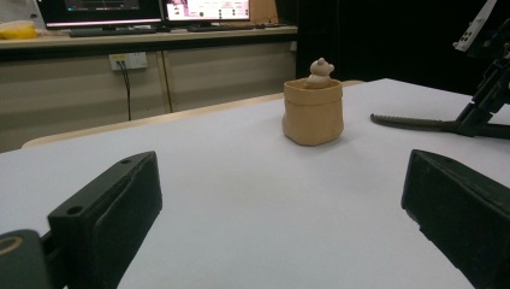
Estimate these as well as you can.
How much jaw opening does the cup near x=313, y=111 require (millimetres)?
76 millimetres
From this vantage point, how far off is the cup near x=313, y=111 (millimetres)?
333 millimetres
